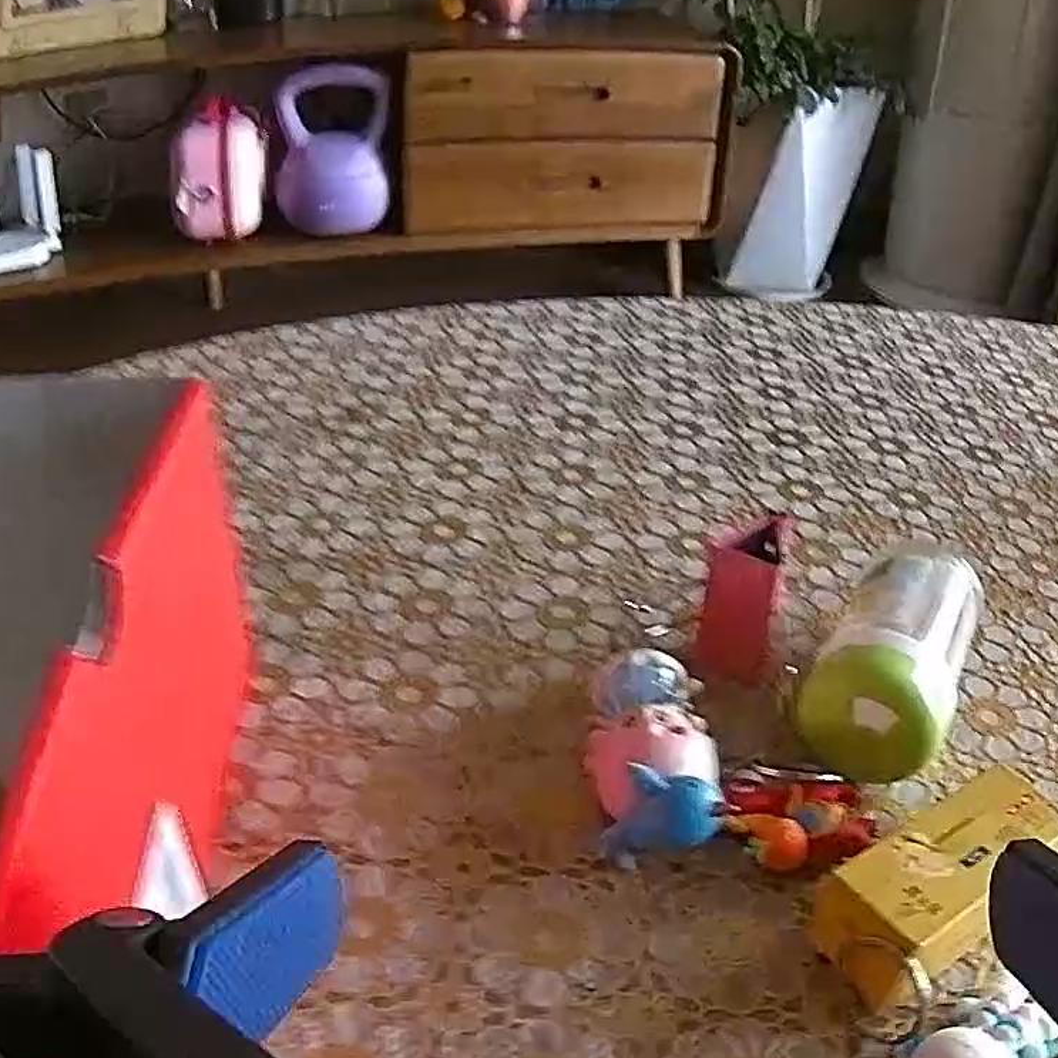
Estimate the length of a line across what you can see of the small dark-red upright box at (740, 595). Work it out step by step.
Real size ≈ 5.3 cm
Opposite edges: (727, 683), (751, 524)
Apparent size = √((751 - 727)² + (683 - 524)²) = 161 px
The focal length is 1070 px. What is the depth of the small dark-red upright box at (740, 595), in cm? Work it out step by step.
Depth = focal length · real size / apparent size = 1070 · 5.3 / 161 = 35.2 cm
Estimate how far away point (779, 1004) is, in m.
0.254
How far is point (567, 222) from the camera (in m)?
1.588
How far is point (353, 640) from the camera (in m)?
0.347
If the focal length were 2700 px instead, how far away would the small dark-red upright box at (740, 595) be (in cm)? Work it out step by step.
Depth = focal length · real size / apparent size = 2700 · 5.3 / 161 = 88.9 cm
